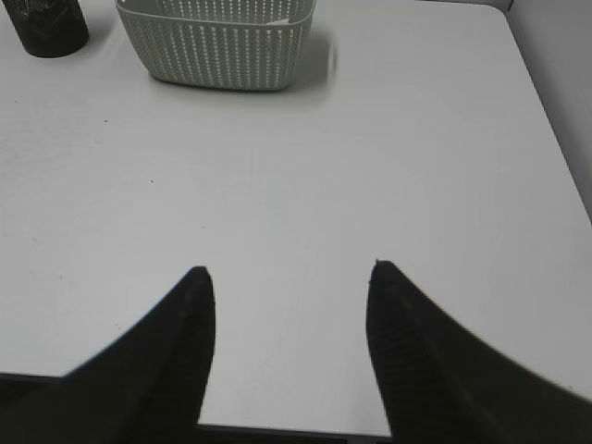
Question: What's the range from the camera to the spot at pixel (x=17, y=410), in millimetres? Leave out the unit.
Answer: 62

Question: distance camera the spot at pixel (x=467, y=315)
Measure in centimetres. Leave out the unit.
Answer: 35.4

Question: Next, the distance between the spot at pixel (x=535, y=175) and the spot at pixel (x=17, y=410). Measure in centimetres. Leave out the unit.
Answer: 47.5

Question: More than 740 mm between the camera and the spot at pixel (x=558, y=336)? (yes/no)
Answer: No.

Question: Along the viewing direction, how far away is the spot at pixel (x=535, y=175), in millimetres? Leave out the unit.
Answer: 448

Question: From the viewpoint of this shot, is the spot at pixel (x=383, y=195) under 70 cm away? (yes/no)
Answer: Yes.

